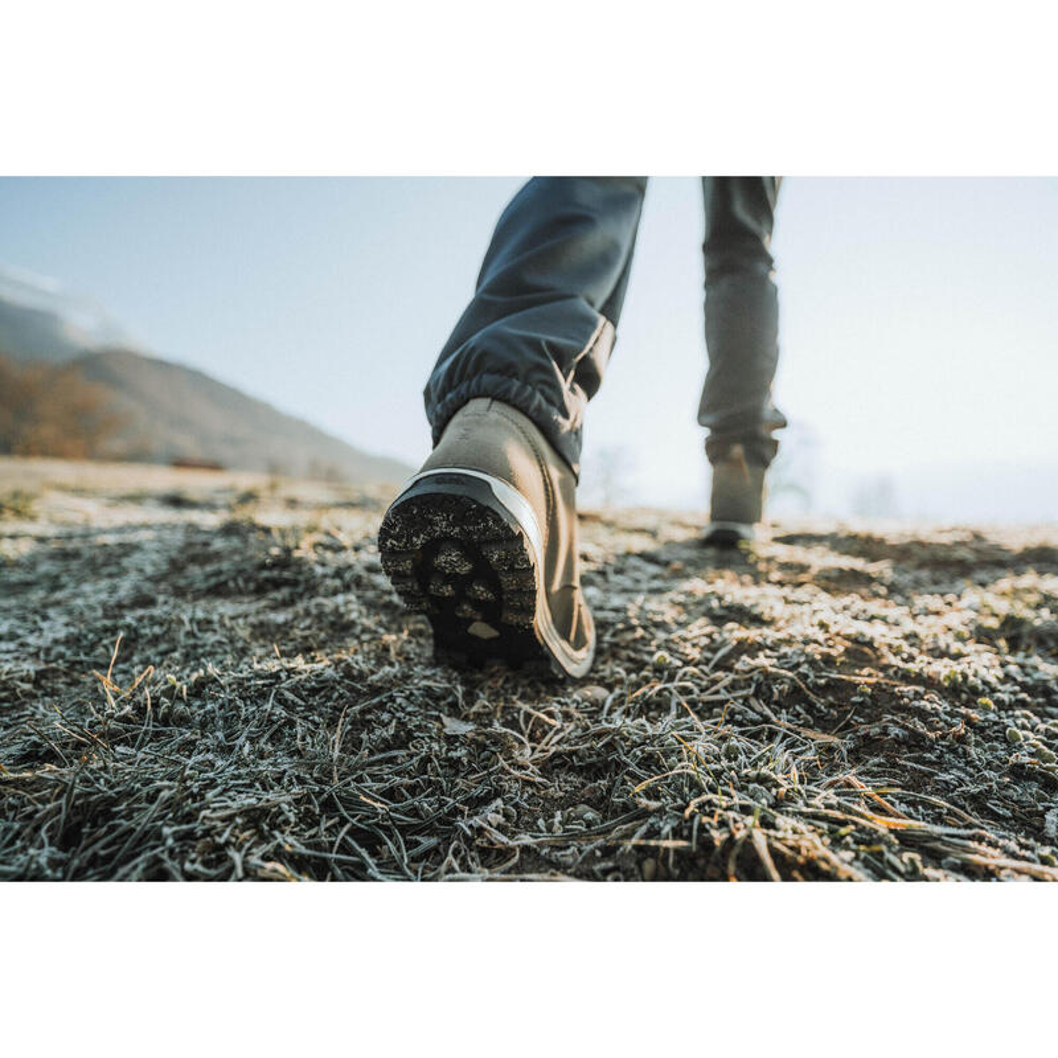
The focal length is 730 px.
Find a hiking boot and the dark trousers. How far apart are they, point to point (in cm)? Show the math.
Hiking boot: pixel (492, 546), depth: about 43.7 cm
Dark trousers: pixel (585, 298), depth: about 56.6 cm
Offset in the image plane: about 20.1 cm
Depth offset = 56.6 - 43.7 = 12.9 cm
Straight-line distance = sqrt(offset in the image plane^2 + depth offset^2) = sqrt(20.1^2 + 12.9^2) = 23.9 cm
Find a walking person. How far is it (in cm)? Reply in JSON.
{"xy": [541, 398], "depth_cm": 52.2}
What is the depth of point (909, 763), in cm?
43.3
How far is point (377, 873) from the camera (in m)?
0.363
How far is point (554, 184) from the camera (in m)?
0.579
